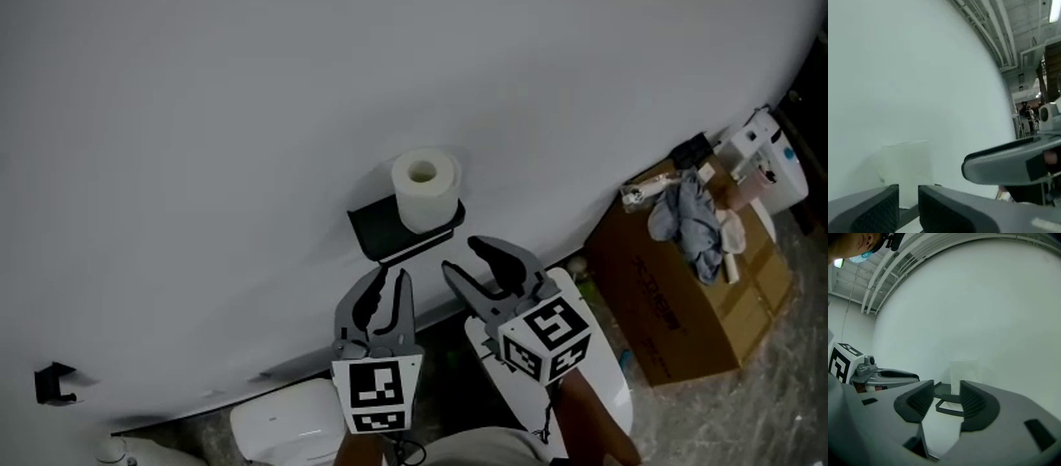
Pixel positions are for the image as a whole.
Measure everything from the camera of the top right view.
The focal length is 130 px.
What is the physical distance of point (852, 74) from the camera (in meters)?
0.226

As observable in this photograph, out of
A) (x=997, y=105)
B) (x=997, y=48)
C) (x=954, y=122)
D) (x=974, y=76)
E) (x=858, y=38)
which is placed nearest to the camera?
(x=858, y=38)

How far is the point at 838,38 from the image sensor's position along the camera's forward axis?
0.203m

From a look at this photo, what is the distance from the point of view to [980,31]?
2.060m

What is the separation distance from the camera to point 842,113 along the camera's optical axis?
19.4 cm

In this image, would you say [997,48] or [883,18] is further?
[997,48]

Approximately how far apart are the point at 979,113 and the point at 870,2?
884 millimetres

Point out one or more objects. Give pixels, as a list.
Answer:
- roll (905, 164)

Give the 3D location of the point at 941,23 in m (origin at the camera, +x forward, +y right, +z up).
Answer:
(0.799, 0.015, 0.622)

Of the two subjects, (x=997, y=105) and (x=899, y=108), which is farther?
(x=997, y=105)

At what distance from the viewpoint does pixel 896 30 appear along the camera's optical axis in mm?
393

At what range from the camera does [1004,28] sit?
1982 mm

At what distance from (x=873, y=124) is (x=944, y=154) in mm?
293

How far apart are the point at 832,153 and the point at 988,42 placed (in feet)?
9.604

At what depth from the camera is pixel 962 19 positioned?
4.690 ft

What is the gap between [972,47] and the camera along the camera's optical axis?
1388 millimetres

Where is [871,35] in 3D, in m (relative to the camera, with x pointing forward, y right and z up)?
(0.292, -0.186, 0.231)

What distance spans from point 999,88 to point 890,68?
2342mm
